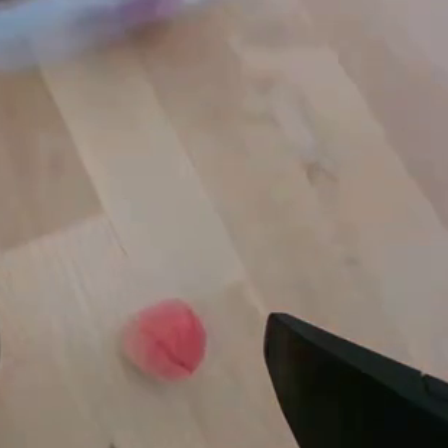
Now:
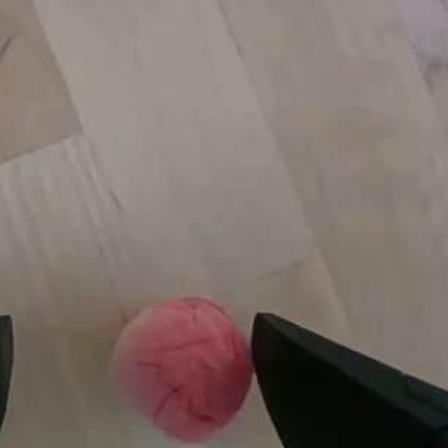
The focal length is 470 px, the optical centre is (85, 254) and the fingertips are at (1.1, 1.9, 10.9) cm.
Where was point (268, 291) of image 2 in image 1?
[218, 301]
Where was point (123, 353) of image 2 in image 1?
[133, 337]
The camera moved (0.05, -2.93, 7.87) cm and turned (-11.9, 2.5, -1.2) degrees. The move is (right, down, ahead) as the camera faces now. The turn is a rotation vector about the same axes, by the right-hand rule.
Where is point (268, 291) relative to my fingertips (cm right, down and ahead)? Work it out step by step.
Same point in image 1: (218, 301)
Lens distortion: small
With the camera's turn undone = (218, 301) rotated by (11.9, -2.5, 1.2) degrees = (196, 206)
Shift in y = 206 − 291 = -85 px
Pixels from centre = 206 − 254 = -48 px
Depth = (focal length × move down − pixels from centre × move ahead) ÷ shift = (470 × (-2.93) − (-48) × 7.87) ÷ (-85) = (-1377.1 − (-377.76)) ÷ (-85) = -999.34 ÷ (-85) = 11.8 cm
Right of the camera = (x − centre x) × depth ÷ focal length = (268 − 85) × 11.8 ÷ 470 = 4.6 cm
Down from the camera = (y − centre y) × depth ÷ focal length = (291 − 254) × 11.8 ÷ 470 = 0.9 cm
From the fingertips = (right, down, depth) − fingertips = (4.6, 0.9, 11.8) − (1.1, 1.9, 10.9) = (3.5, -1.0, 0.9) cm
Between the fingers? maybe
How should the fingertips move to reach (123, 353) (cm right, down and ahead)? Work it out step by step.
Same point in image 1: (133, 337)
Lens distortion: small
With the camera's turn undone = (133, 337) rotated by (11.9, -2.5, 1.2) degrees = (111, 239)
Shift in y = 239 − 353 = -114 px
Pixels from centre = 239 − 254 = -15 px
Depth = (focal length × move down − pixels from centre × move ahead) ÷ shift = (470 × (-2.93) − (-15) × 7.87) ÷ (-114) = (-1377.1 − (-118.05)) ÷ (-114) = -1259.05 ÷ (-114) = 11.0 cm
Right of the camera = (x − centre x) × depth ÷ focal length = (123 − 85) × 11.0 ÷ 470 = 0.9 cm
Down from the camera = (y − centre y) × depth ÷ focal length = (353 − 254) × 11.0 ÷ 470 = 2.3 cm
From the fingertips = (right, down, depth) − fingertips = (0.9, 2.3, 11.0) − (1.1, 1.9, 10.9) = (-0.2, 0.4, 0.1) cm
Between the fingers? yes
